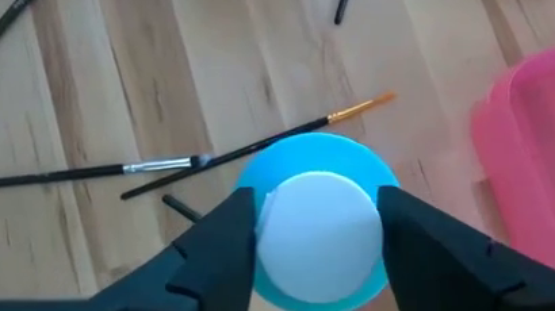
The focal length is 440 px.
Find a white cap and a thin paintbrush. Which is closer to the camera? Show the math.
White cap: pixel (320, 222), depth ≈ 9.2 cm
Thin paintbrush: pixel (352, 111), depth ≈ 25.7 cm
Depths: 9.2 < 25.7
Closer: white cap
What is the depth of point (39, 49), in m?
0.27
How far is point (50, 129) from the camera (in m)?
0.27
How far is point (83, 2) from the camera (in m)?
0.28
